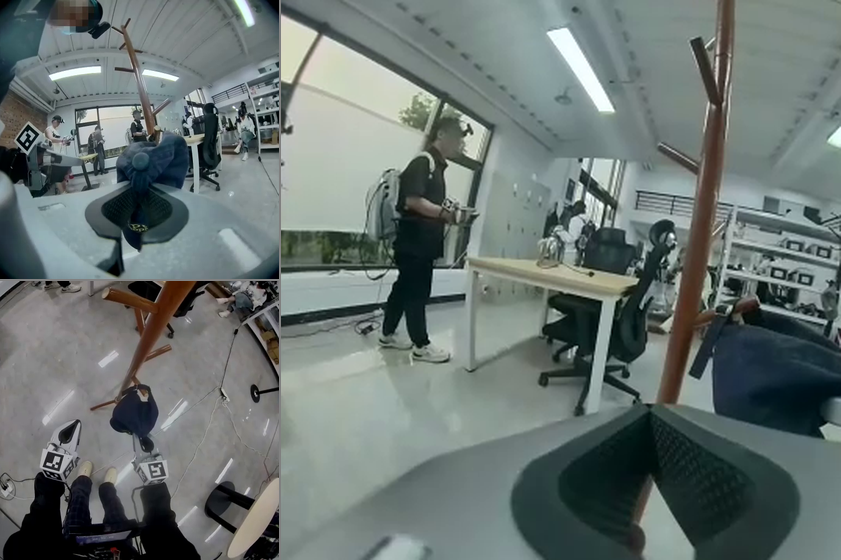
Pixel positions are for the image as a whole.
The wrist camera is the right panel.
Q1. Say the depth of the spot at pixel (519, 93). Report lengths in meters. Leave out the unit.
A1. 2.92

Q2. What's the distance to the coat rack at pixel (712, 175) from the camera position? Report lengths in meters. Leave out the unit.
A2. 0.25

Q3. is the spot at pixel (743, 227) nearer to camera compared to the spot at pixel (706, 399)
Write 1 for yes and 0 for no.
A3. 0

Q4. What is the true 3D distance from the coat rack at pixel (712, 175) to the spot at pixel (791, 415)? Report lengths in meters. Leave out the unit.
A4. 0.30

